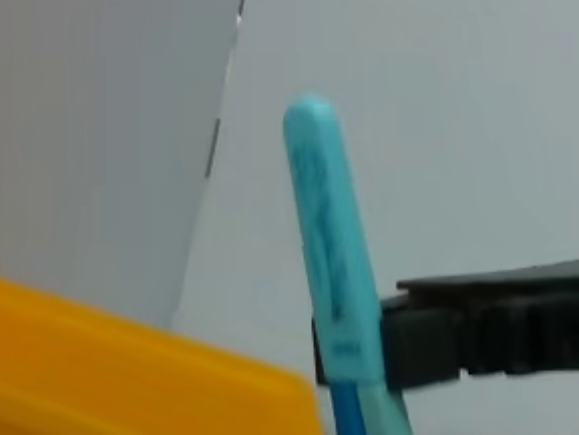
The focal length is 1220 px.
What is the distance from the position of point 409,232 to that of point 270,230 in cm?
10.3

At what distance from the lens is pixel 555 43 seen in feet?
2.704

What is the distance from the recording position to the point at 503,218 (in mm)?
841

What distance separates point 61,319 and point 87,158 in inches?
7.54

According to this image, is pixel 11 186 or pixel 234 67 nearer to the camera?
pixel 11 186

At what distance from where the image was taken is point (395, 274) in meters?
0.867

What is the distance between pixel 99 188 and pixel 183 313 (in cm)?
18.7

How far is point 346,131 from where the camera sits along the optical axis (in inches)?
34.35

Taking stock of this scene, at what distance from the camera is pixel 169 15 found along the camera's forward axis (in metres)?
0.791

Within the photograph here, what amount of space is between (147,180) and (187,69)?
8.1 cm

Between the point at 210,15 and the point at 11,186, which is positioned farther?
the point at 210,15

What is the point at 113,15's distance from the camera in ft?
2.367

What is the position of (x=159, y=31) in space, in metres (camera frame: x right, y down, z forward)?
(-0.082, -0.117, 0.781)

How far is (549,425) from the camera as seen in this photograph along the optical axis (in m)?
0.840

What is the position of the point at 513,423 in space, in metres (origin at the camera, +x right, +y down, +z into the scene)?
(0.156, 0.144, 0.847)

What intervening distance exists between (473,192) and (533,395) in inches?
5.79

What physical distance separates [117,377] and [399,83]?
0.383 metres

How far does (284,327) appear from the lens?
2.933 feet

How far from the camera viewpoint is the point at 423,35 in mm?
851

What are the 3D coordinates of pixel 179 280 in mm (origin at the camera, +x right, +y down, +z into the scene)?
(-81, 47, 907)

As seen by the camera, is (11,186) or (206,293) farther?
(206,293)
